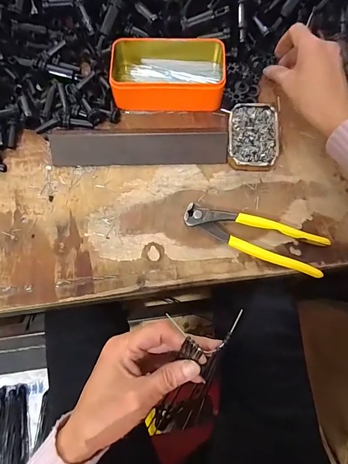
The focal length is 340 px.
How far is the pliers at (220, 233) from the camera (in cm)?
39.8
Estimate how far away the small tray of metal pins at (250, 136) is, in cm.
43.4
